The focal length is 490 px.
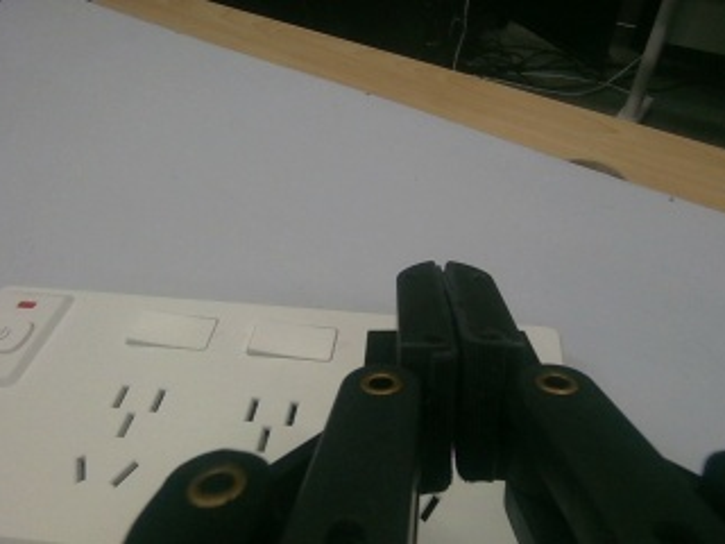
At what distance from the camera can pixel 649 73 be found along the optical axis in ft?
4.452

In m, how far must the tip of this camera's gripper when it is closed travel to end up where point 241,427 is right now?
0.076

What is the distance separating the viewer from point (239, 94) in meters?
0.340

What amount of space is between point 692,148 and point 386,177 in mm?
202

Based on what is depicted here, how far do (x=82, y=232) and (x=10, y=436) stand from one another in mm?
125

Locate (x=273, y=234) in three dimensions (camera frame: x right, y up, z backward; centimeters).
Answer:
(-4.3, 1.8, -24.3)

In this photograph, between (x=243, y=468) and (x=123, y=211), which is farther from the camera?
(x=123, y=211)

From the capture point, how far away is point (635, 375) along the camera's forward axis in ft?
0.599

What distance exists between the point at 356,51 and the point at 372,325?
31.6 cm

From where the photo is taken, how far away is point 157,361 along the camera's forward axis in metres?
0.168

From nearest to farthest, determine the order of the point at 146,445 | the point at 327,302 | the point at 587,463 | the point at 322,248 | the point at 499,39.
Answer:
the point at 587,463
the point at 146,445
the point at 327,302
the point at 322,248
the point at 499,39

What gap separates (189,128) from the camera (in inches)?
12.33

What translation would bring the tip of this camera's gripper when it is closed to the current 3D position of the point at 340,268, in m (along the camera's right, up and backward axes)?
(-0.024, 0.010, -0.114)

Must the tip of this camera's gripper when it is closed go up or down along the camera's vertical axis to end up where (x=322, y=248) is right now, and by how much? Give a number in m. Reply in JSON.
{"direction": "up", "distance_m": 0.020}

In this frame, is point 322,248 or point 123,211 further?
point 123,211

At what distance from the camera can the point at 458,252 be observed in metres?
0.229

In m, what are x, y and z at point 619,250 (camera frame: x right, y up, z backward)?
(0.121, 0.010, -0.225)

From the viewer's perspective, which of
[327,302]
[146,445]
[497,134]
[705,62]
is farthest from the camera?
[705,62]

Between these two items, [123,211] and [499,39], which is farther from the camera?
[499,39]

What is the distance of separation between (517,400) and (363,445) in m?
0.024

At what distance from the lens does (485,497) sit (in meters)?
0.133

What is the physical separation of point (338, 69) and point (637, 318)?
294 millimetres

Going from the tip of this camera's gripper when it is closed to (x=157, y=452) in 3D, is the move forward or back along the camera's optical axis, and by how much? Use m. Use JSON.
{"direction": "forward", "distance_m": 0.036}

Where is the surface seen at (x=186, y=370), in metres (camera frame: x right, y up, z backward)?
(-0.058, -0.033, -0.165)

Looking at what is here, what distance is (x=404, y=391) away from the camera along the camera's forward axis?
0.232 feet

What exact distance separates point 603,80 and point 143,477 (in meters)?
1.863

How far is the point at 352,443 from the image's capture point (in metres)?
0.061
